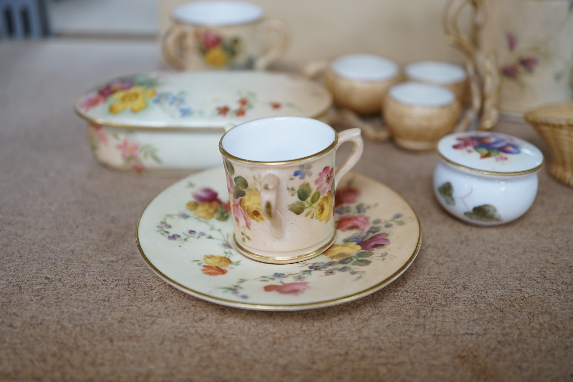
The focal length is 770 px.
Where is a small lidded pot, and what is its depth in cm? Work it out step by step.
Pixel: (486, 177)
Endpoints: (434, 176), (537, 178)
Size in the image = sqrt((537 - 434)^2 + (178 - 176)^2) = 103 px
Actual size: about 4.3 cm
Distance = focal length * actual size / size in the image = 770 * 4.3 / 103 = 32.1 cm
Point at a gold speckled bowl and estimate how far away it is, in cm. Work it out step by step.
Pixel: (420, 114)
Endpoints: (384, 117), (459, 112)
Size in the image = sqrt((459 - 384)^2 + (117 - 112)^2) = 75 px
Actual size: about 3.8 cm
Distance = focal length * actual size / size in the image = 770 * 3.8 / 75 = 39.0 cm
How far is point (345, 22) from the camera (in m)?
0.504
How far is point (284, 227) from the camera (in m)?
0.285
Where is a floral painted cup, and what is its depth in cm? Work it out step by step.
Pixel: (284, 185)
Endpoints: (274, 262), (294, 117)
Size in the image = sqrt((294 - 274)^2 + (262 - 117)^2) = 146 px
Actual size: about 5.5 cm
Distance = focal length * actual size / size in the image = 770 * 5.5 / 146 = 29.0 cm
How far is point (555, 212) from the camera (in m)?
0.341
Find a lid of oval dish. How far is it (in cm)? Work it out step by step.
Pixel: (200, 98)
Endpoints: (75, 105), (329, 95)
Size in the image = sqrt((329 - 75)^2 + (105 - 95)^2) = 254 px
Actual size: about 11.9 cm
Distance = focal length * actual size / size in the image = 770 * 11.9 / 254 = 36.1 cm
